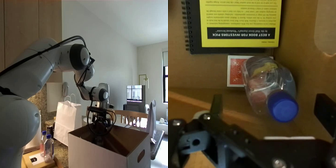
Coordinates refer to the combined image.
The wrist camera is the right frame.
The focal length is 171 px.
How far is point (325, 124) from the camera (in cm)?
14.1
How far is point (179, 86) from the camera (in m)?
0.362
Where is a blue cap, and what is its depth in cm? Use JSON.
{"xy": [283, 106], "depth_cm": 17.5}
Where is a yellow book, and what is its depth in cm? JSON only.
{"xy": [240, 37], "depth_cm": 30.5}
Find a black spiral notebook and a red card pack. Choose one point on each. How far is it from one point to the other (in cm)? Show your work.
Black spiral notebook: at (196, 44), depth ≈ 33.0 cm
Red card pack: at (235, 72), depth ≈ 34.7 cm
Difference across the image ≈ 9.2 cm
Depth difference = 34.7 - 33.0 = 1.7 cm
Total distance = √(difference across the image² + depth difference²) = √(9.2² + 1.7²) = 9.4 cm
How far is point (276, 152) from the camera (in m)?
0.075
